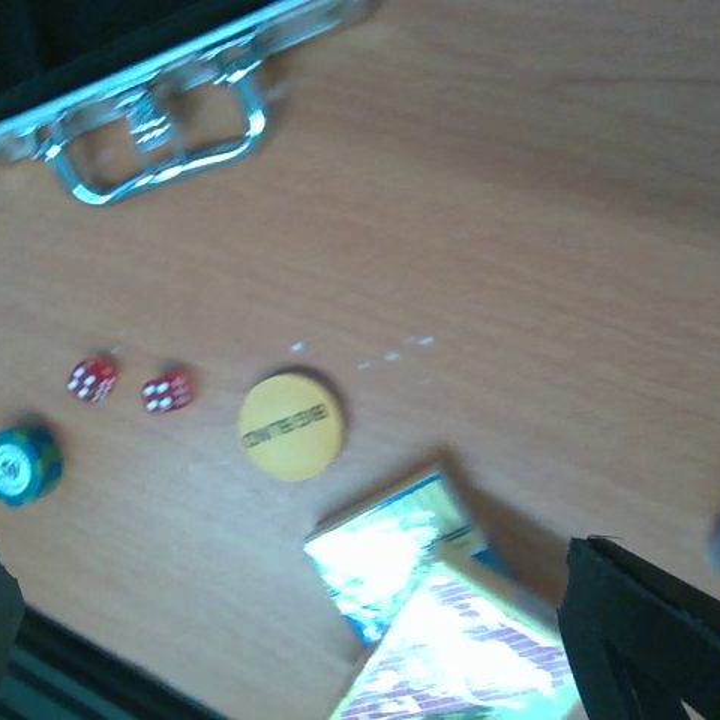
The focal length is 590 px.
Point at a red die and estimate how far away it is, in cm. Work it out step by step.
Pixel: (167, 393)
Endpoints: (144, 401), (190, 387)
Size in the image = √((190 − 144)² + (401 − 387)²) = 48 px
Real size ≈ 2.2 cm
Depth = focal length × real size / size in the image = 590 × 2.2 / 48 = 27.0 cm
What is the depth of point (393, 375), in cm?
25.0
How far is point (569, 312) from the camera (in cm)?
22.6
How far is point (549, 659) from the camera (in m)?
0.199
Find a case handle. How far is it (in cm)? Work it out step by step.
Pixel: (153, 131)
Endpoints: (143, 91), (175, 178)
Size in the image = √((175 − 143)² + (178 − 91)²) = 93 px
Real size ≈ 3.8 cm
Depth = focal length × real size / size in the image = 590 × 3.8 / 93 = 24.1 cm
